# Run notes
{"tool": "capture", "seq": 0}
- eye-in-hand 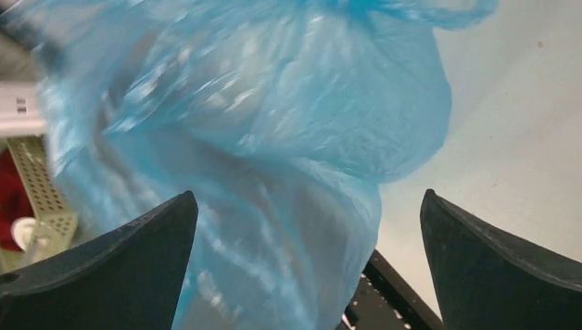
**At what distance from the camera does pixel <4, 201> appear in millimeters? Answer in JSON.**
{"answer_mm": 857}

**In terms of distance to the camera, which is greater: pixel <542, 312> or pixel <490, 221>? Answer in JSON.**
{"answer": "pixel <490, 221>"}

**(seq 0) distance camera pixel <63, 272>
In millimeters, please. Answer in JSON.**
{"answer_mm": 79}

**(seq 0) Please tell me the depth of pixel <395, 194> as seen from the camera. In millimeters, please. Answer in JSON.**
{"answer_mm": 409}

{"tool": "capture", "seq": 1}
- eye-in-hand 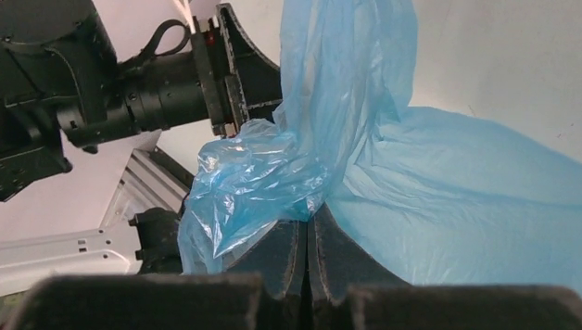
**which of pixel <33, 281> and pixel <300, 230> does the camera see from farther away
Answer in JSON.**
{"answer": "pixel <33, 281>"}

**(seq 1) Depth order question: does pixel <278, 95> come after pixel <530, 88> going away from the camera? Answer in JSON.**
{"answer": false}

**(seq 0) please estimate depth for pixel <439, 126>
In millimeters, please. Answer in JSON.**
{"answer_mm": 378}

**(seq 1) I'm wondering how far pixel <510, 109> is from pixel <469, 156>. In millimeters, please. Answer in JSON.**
{"answer_mm": 70}

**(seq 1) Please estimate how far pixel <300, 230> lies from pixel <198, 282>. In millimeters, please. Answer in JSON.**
{"answer_mm": 72}

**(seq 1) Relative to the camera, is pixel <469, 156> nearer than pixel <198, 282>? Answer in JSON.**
{"answer": false}

